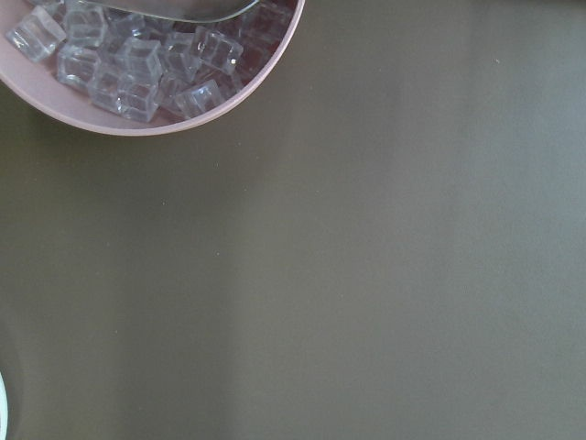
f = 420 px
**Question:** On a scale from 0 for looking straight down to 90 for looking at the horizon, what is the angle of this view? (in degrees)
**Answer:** 3

